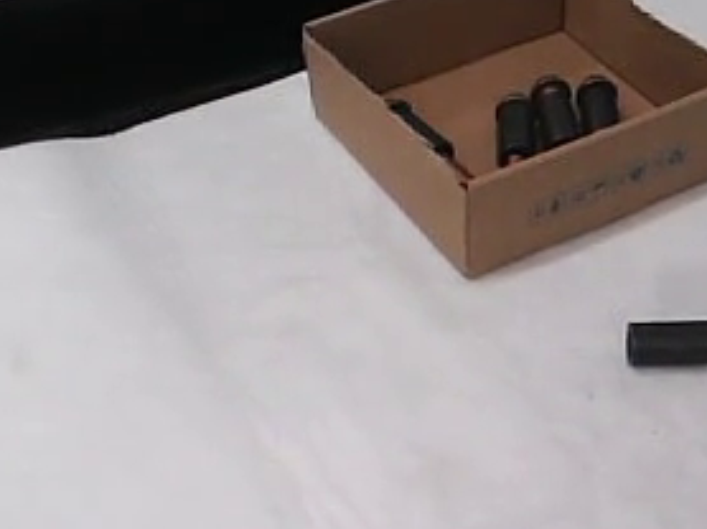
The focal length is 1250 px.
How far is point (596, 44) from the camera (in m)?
0.628
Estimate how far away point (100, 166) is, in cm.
57.6
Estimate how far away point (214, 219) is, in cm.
55.7
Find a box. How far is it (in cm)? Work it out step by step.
Position in the image: (459, 41)
Opposite edges: (363, 162), (679, 35)
Size in pixels = sqrt((679 - 363)^2 + (162 - 35)^2) = 341 px
True size ≈ 15.5 cm
Depth = focal length * true size / size in pixels = 1250 * 15.5 / 341 = 56.8 cm
